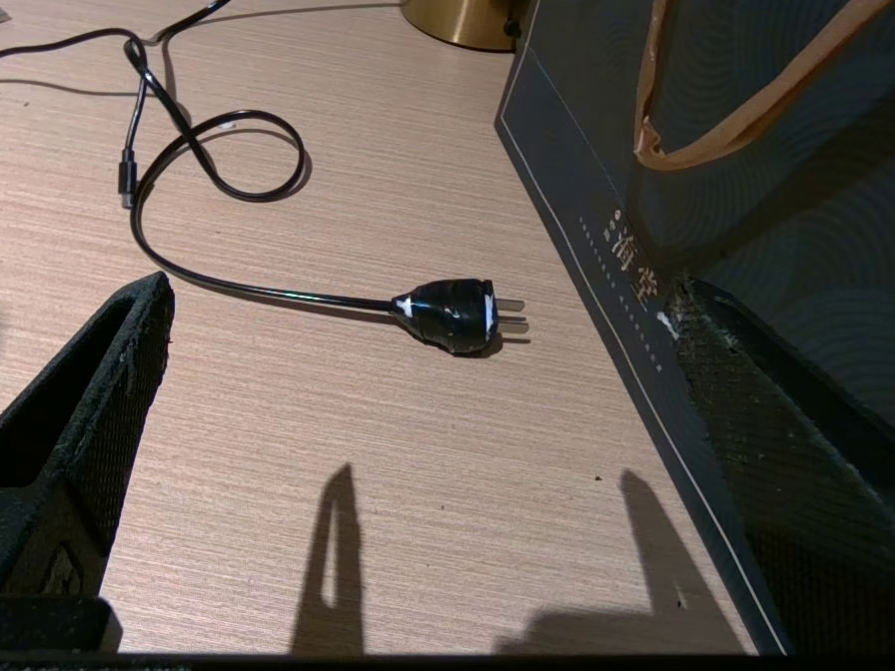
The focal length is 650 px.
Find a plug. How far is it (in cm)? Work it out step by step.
Pixel: (448, 310)
Opposite edges: (457, 280), (461, 354)
Span in the image = sqrt((461 - 457)**2 + (354 - 280)**2) = 74 px
Real span ~ 3.2 cm
Distance = focal length * real span / span in the image = 650 * 3.2 / 74 = 28.1 cm
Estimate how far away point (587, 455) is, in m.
0.26
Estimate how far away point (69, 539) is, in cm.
7.7
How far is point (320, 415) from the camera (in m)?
0.26
